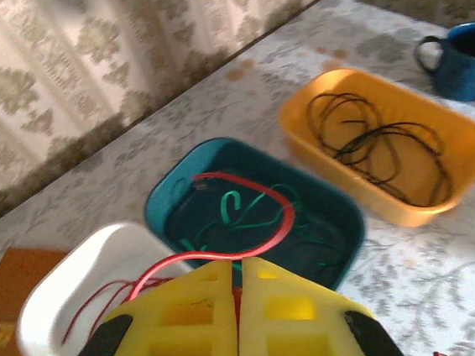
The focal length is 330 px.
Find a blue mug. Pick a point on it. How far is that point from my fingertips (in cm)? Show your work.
Where the fingertips would meet: at (238, 276), depth ≈ 9.4 cm
Blue mug: at (465, 74), depth ≈ 45.5 cm
Forward = object depth - fingertip depth = 45.5 - 9.4 = 36.1 cm
Right of the fingertips ≈ 32.7 cm
Down from the fingertips ≈ -15.0 cm
Distance = sqrt(forward^2 + right^2 + down^2) = sqrt(36.1^2 + 32.7^2 + (-15.0)^2) = 51.0 cm
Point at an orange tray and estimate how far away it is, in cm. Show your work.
Position in the image: (465, 158)
Edge pixels: (305, 86), (464, 193)
Size in pixels = sqrt((464 - 305)^2 + (193 - 86)^2) = 192 px
Physical size ≈ 24.7 cm
Depth = focal length * physical size / size in pixels = 330 * 24.7 / 192 = 42.5 cm
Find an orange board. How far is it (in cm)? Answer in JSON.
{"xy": [23, 267], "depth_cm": 43.2}
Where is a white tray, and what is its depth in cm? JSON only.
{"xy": [120, 250], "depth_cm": 41.7}
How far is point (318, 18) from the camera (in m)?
0.71
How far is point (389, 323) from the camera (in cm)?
33.6
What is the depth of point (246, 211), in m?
0.44
